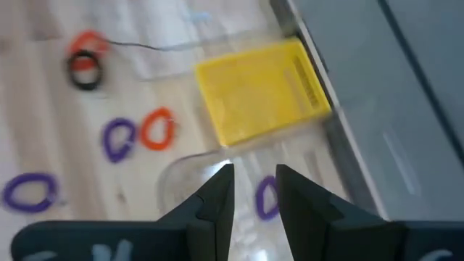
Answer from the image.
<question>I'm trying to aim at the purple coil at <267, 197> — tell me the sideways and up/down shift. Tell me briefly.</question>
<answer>Correction is 3.6 cm to the right and 14.2 cm down.</answer>
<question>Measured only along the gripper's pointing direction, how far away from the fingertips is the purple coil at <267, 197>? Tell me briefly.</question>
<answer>17.4 cm.</answer>
